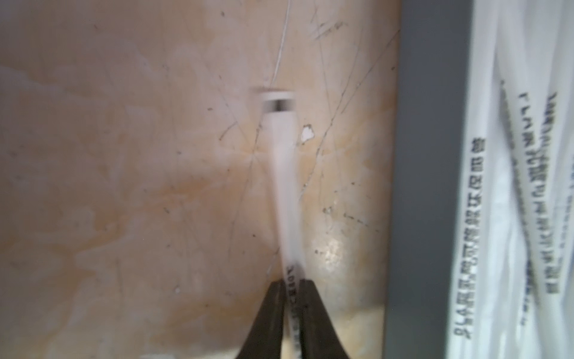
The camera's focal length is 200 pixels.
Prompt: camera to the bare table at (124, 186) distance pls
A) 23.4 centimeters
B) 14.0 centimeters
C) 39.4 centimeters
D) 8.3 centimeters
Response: D) 8.3 centimeters

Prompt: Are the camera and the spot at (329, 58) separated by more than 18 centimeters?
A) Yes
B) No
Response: B) No

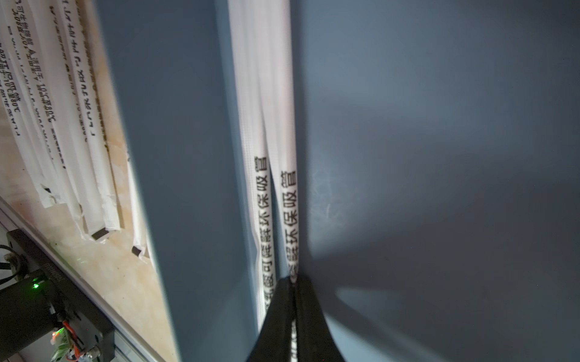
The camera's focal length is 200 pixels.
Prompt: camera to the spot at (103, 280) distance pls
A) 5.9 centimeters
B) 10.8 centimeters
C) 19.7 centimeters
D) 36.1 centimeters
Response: C) 19.7 centimeters

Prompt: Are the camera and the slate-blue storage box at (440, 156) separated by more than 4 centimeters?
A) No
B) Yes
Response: B) Yes

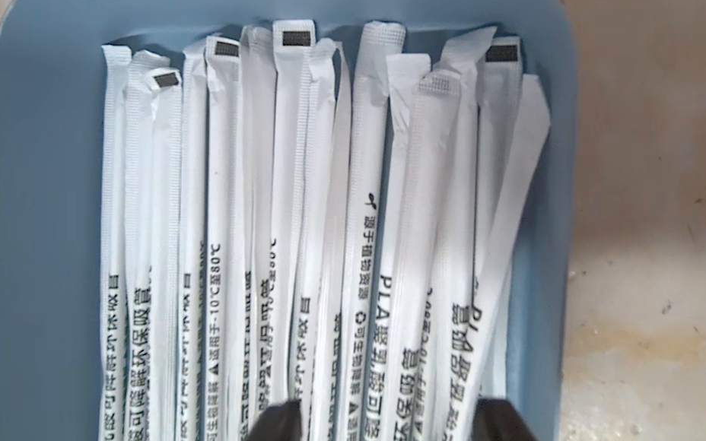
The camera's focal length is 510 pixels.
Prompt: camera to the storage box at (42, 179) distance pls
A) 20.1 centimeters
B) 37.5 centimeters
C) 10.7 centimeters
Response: A) 20.1 centimeters

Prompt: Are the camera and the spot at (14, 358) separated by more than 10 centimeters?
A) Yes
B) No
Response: A) Yes

